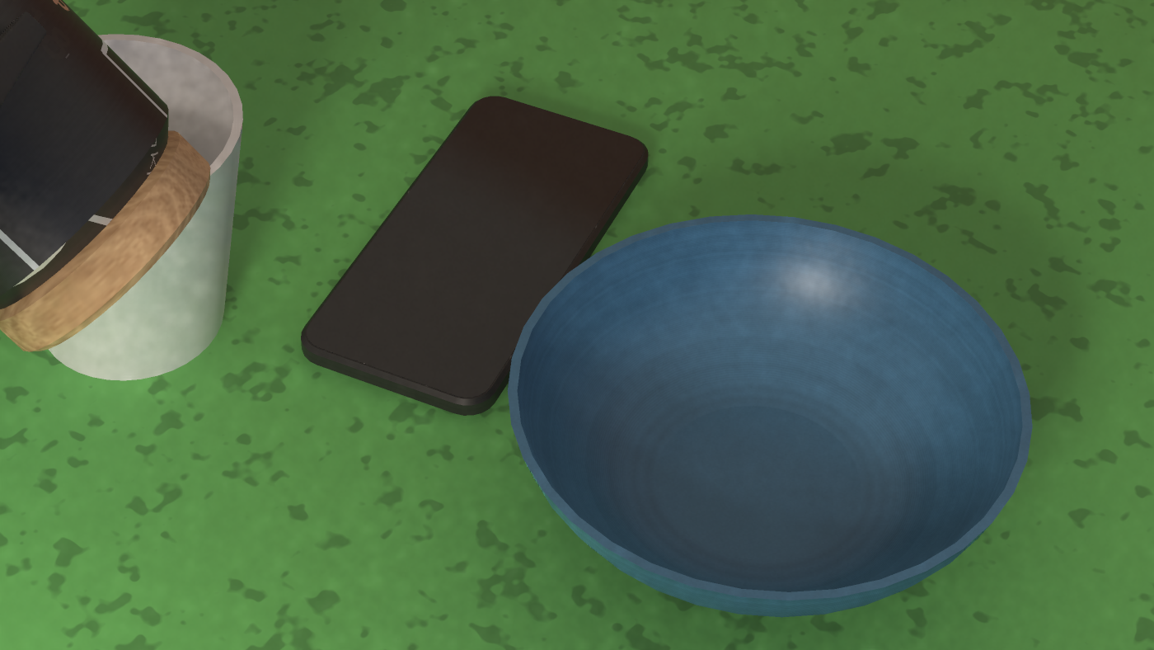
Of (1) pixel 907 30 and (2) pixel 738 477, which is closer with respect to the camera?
(2) pixel 738 477

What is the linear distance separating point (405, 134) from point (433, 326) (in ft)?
0.36

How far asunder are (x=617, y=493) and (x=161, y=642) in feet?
0.49

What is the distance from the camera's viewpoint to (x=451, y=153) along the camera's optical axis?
33.52 inches

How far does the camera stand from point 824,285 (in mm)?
779

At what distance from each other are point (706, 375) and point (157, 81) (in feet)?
0.69

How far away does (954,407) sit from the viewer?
74.9 cm

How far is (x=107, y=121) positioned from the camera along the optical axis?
55.6cm

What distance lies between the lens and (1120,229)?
843mm

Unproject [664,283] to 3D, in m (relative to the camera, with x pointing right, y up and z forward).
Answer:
(0.029, 0.014, 0.775)

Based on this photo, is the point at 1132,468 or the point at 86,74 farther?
the point at 1132,468

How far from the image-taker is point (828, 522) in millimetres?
737

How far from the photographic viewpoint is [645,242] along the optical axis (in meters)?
0.77

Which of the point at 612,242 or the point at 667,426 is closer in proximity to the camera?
the point at 667,426

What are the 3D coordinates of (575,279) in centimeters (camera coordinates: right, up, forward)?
(0.0, 1.5, 75.4)

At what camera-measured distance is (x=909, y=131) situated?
0.88 metres

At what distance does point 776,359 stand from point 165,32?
292mm
